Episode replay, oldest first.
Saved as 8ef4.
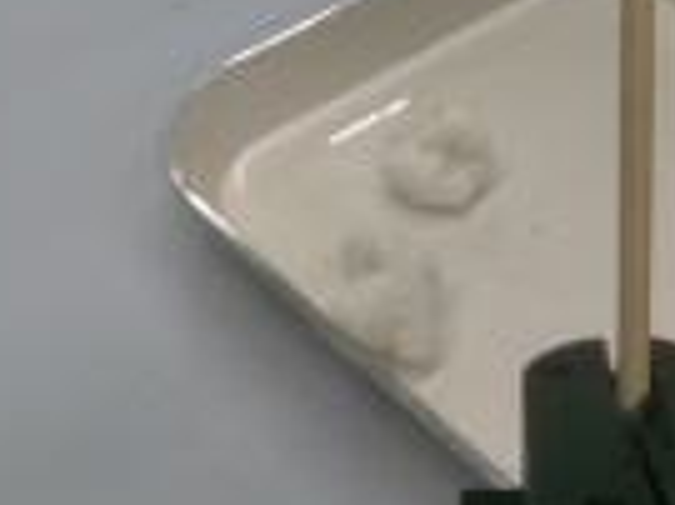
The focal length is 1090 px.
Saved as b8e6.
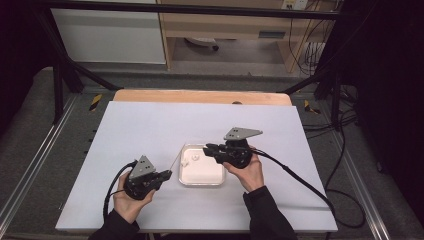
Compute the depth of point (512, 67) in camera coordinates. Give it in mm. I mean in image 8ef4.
267 mm
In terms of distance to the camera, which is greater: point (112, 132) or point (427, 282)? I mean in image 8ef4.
point (112, 132)
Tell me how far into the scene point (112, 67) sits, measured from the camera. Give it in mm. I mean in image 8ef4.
280 mm
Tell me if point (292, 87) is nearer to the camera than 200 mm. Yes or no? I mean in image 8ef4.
no
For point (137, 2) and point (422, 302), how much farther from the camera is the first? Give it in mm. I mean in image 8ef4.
96 mm
